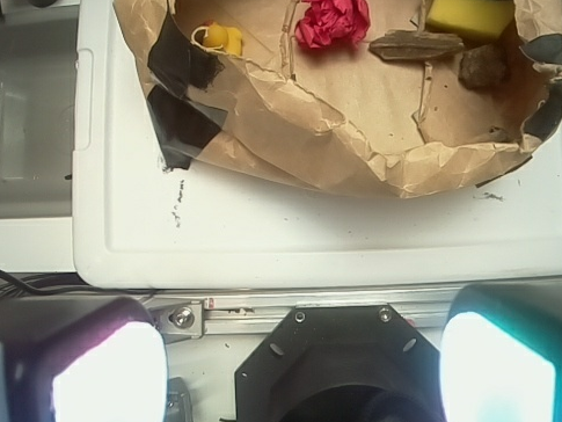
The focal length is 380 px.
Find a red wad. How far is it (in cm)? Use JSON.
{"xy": [330, 8], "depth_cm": 26.8}
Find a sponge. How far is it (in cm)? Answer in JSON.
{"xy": [469, 14], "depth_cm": 26.6}
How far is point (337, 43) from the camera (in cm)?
30.1
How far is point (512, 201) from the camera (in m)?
0.285
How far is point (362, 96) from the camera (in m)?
0.298
